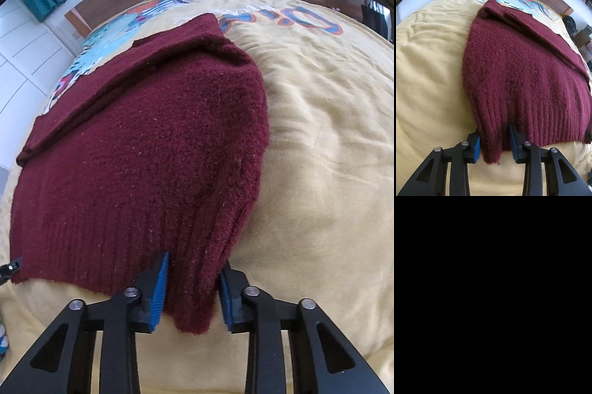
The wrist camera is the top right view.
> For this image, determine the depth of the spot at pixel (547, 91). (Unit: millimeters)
142 millimeters
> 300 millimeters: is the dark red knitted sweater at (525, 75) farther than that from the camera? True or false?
False
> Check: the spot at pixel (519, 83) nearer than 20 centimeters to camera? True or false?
True
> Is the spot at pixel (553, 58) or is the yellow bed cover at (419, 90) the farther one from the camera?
The spot at pixel (553, 58)
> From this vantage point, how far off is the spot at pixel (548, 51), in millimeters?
182 millimeters
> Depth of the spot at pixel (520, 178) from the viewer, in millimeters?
102 millimeters
